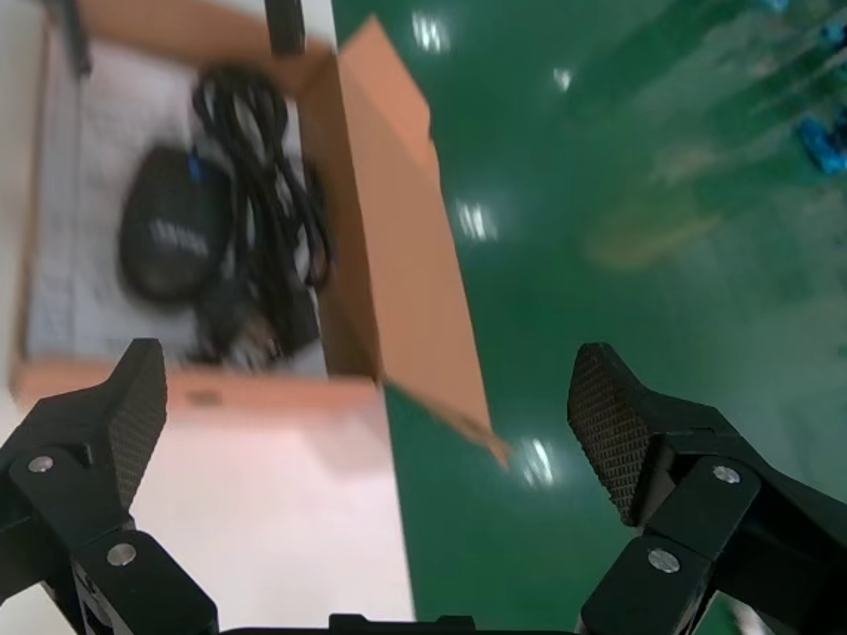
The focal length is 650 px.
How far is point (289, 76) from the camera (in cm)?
41.6
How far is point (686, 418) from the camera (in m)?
0.120
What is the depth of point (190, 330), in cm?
34.3
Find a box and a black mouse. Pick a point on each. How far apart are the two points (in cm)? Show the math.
Box: pixel (396, 326), depth ≈ 36.5 cm
Black mouse: pixel (178, 207), depth ≈ 34.4 cm
Offset in the image plane ≈ 13.4 cm
Depth offset = 36.5 - 34.4 = 2.1 cm
Distance = √(offset in the image plane² + depth offset²) = √(13.4² + 2.1²) = 13.6 cm
